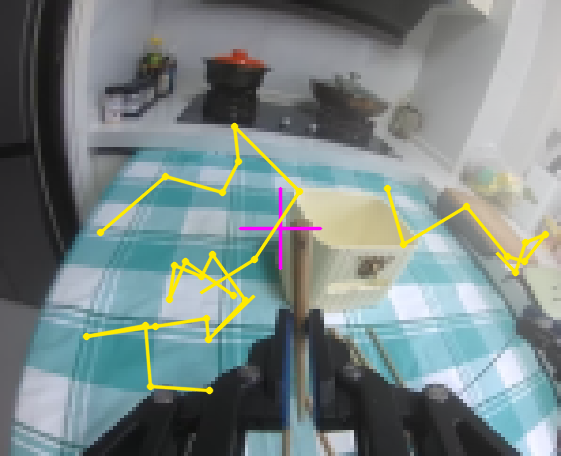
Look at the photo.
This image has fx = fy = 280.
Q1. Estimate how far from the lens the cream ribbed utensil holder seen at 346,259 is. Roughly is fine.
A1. Approximately 12 inches

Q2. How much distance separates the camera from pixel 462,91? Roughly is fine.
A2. Approximately 33 inches

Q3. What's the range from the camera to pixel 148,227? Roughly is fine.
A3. Approximately 17 inches

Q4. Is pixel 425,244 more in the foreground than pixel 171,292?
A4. Nope

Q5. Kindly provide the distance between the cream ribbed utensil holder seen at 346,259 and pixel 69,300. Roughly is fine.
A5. Approximately 14 inches

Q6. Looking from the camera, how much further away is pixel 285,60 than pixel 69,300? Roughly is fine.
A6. Approximately 30 inches

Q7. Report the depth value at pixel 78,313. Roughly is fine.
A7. Approximately 11 inches

